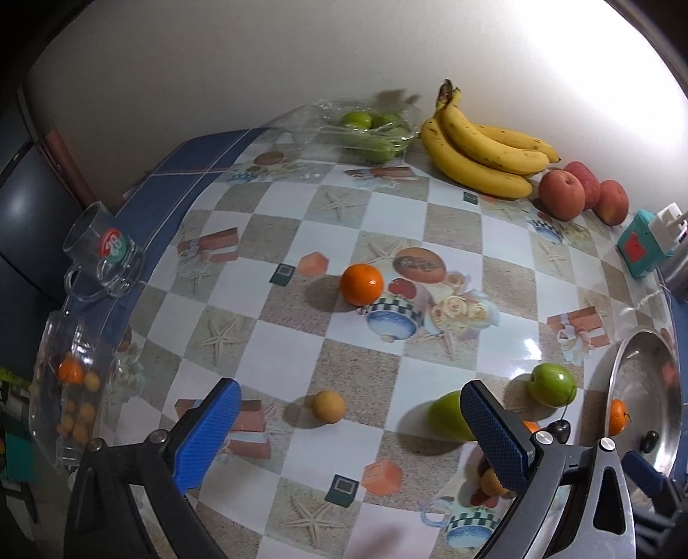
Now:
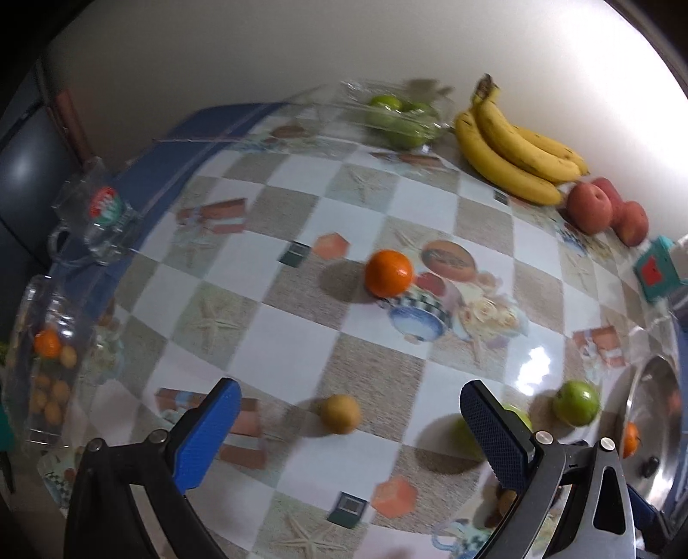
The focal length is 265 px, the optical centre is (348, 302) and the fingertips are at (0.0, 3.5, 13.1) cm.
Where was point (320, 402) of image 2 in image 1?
[311, 398]
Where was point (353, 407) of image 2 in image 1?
[337, 400]
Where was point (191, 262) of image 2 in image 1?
[195, 290]
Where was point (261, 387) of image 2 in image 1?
[262, 390]
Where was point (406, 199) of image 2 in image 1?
[378, 213]
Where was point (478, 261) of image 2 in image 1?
[447, 262]
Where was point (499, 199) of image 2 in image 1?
[468, 199]
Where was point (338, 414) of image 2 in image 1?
[326, 406]
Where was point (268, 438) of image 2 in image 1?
[272, 432]
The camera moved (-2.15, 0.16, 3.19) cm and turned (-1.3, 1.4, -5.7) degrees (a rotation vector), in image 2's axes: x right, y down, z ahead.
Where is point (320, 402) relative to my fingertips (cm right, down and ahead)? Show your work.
Match in image 1: (311, 398)
Lens distortion: small
Without the rotation = (311, 398) rotated by (1.3, -1.4, 5.7) degrees = (296, 387)
Shift in x = 296 - 320 = -24 px
Pixels from centre = 296 - 348 = -52 px
Depth = (focal length * move right - pixels from centre * move ahead) / shift = (265 * (-2.15) - (-52) * 3.19) / (-24) = (-569.75 - (-165.88)) / (-24) = -403.87 / (-24) = 16.8 cm
Right of the camera: about -1.9 cm
Down from the camera: about 6.7 cm
Offset = (right, down, depth) - fingertips = (-1.9, 6.7, 16.8) - (0.0, 3.5, 13.1) = (-1.9, 3.2, 3.7) cm
If I closed now, would that point be between the fingertips? no
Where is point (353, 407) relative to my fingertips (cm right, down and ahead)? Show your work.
Match in image 1: (337, 400)
Lens distortion: small
Without the rotation = (337, 400) rotated by (1.3, -1.4, 5.7) degrees = (321, 392)
Shift in x = 321 - 353 = -32 px
Pixels from centre = 321 - 348 = -27 px
Depth = (focal length * move right - pixels from centre * move ahead) / shift = (265 * (-2.15) - (-27) * 3.19) / (-32) = (-569.75 - (-86.13)) / (-32) = -483.62 / (-32) = 15.1 cm
Right of the camera: about 0.3 cm
Down from the camera: about 6.4 cm
Offset = (right, down, depth) - fingertips = (0.3, 6.4, 15.1) - (0.0, 3.5, 13.1) = (0.3, 2.9, 2.0) cm
If I closed now, would that point be between the fingertips? no
